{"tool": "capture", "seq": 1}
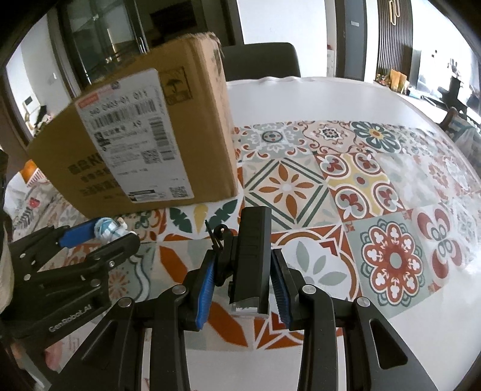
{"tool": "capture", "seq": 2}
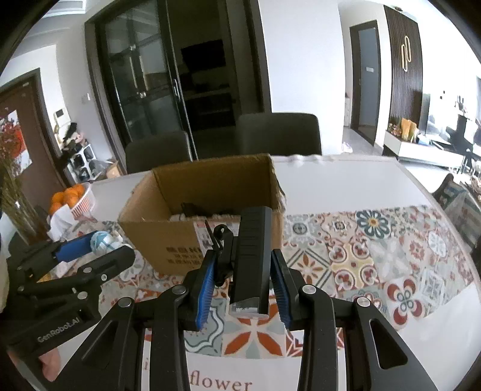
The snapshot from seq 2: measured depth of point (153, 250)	265 millimetres
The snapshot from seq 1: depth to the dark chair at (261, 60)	527 millimetres
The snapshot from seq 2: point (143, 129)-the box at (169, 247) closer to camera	The box at (169, 247)
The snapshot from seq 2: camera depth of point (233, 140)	2669 millimetres
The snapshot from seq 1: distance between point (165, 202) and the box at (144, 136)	85 millimetres
